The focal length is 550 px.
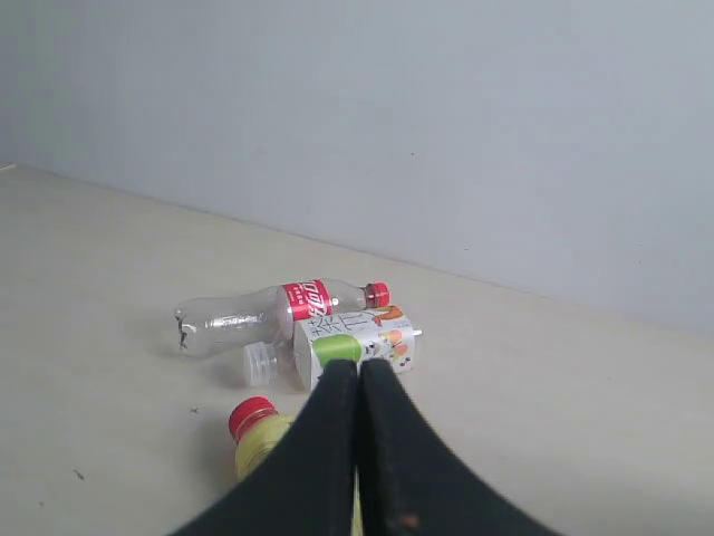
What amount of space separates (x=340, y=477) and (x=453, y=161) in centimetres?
66.7

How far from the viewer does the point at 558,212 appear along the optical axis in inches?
27.33

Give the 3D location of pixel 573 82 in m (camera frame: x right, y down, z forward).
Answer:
(0.246, -0.185, 0.624)

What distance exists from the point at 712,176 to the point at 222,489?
59.6 cm

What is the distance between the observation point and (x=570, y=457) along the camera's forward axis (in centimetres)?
50.0

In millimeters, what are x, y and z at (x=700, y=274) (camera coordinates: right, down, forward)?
(413, 33, 666)

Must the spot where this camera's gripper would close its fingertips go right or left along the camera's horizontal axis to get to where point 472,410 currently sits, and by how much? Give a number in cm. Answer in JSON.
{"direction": "right", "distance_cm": 11.3}

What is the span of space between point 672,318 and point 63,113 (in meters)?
0.959

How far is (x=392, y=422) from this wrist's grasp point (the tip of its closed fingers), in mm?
32

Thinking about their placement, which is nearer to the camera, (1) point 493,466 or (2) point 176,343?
(1) point 493,466

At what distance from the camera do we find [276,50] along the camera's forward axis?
735 millimetres

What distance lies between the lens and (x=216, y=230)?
84.2 centimetres

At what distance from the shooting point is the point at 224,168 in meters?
0.848

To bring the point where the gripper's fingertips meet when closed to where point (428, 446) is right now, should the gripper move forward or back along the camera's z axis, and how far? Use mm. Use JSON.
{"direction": "back", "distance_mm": 38}

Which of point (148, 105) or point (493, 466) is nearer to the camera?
point (493, 466)

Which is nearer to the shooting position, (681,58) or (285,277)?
(681,58)

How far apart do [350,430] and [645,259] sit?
691 mm

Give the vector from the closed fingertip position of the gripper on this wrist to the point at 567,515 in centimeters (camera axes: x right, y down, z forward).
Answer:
(16.8, 18.2, 32.6)

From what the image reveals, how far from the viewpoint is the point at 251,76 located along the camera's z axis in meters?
0.764

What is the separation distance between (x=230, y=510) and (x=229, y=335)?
53.8 centimetres

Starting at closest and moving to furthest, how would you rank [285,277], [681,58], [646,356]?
1. [681,58]
2. [646,356]
3. [285,277]

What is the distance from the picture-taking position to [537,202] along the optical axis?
0.698 metres

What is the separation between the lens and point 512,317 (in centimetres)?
69.0

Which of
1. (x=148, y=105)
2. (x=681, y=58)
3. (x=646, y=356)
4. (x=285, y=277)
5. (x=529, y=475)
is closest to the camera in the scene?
(x=529, y=475)

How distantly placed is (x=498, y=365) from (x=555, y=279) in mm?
190

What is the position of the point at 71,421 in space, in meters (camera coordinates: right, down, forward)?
(-0.252, 0.155, 0.493)

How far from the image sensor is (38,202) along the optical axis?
2.881 feet
